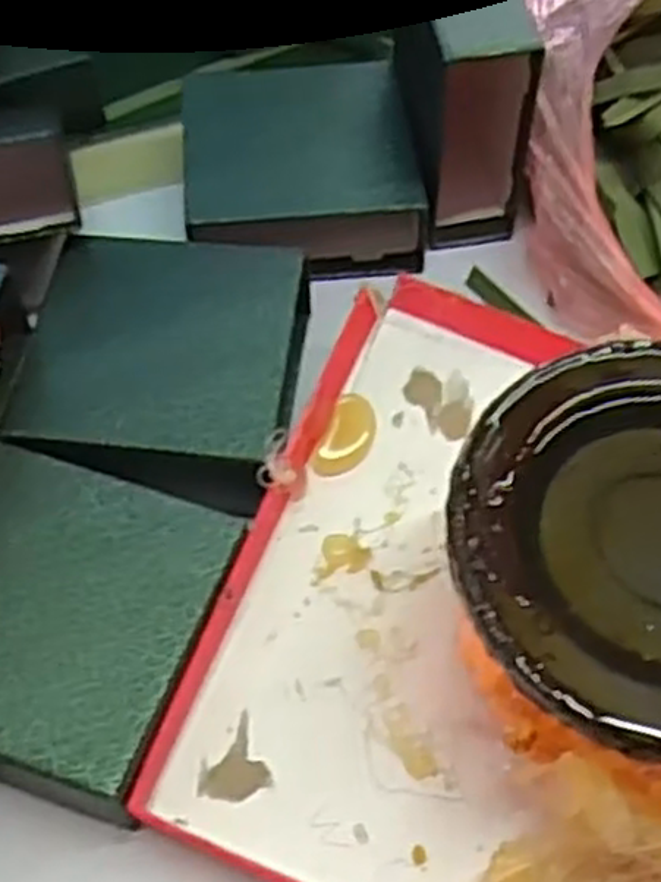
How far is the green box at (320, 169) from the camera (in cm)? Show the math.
Edges: (182, 169), (419, 169)
True size: about 9.6 cm
Size in the image = 419 - 182 = 237 px
Focal length: about 1040 px
Depth = focal length * true size / size in the image = 1040 * 9.6 / 237 = 42.1 cm
